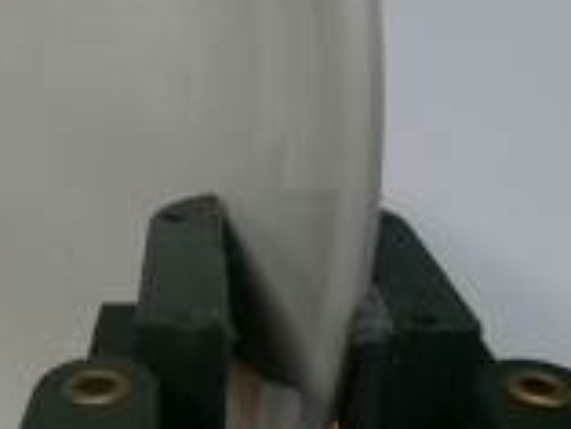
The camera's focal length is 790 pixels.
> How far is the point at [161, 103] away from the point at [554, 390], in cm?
6.2 cm or so.
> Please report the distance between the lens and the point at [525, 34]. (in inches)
It's 14.6 in away.
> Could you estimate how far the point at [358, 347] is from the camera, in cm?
Looks like 7.9 cm.
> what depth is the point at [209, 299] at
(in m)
The camera is 0.076 m from the point at [209, 299].
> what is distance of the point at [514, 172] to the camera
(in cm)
It's 31.6 cm away.
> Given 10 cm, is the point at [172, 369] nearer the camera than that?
Yes.
